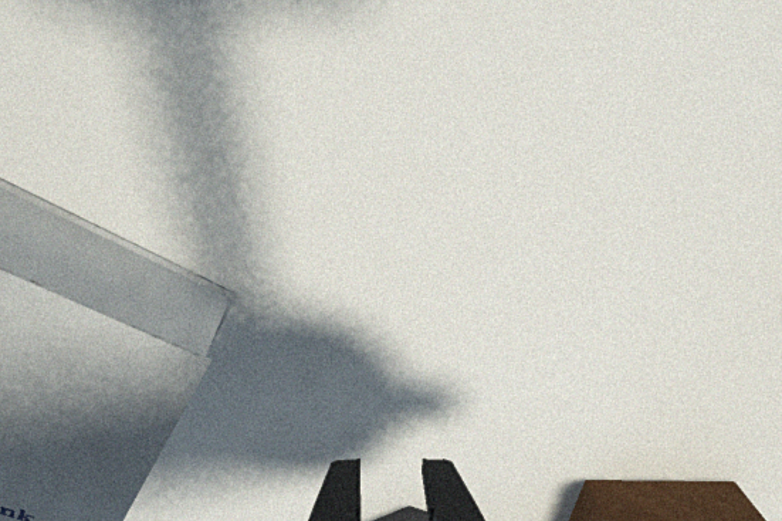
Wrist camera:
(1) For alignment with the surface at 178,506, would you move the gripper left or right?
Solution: Left.
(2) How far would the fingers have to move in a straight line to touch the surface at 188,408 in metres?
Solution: 0.074 m.
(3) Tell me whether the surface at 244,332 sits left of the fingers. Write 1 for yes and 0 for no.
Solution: 1
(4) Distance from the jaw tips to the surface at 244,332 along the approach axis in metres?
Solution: 0.028 m.
